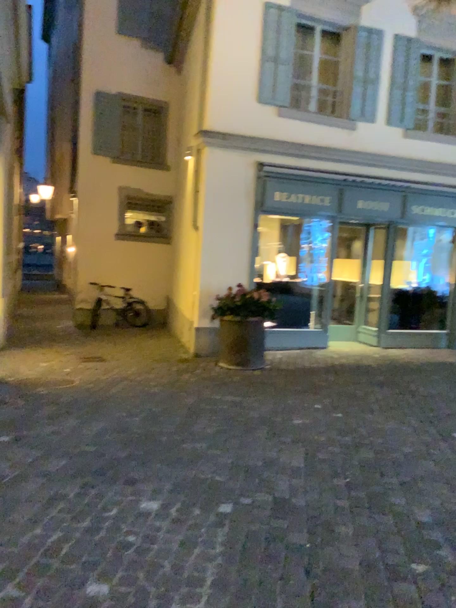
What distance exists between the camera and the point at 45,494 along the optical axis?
2650 millimetres

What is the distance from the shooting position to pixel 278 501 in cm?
274

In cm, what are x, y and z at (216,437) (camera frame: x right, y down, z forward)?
(-8, 104, 374)

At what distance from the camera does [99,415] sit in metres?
4.04

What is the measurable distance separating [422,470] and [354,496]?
73cm

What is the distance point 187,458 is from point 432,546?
1.54 m

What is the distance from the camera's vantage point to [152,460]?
320 cm

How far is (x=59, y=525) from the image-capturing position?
234cm

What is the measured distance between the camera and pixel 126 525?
2.38 m

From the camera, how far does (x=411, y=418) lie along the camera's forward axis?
451 centimetres

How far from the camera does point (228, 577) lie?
2.02 meters

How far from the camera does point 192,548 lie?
2213mm

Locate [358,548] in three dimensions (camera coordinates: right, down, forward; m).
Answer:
(0.60, 1.15, 2.30)

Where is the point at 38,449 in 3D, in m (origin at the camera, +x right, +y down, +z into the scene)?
(-1.23, 0.99, 3.27)
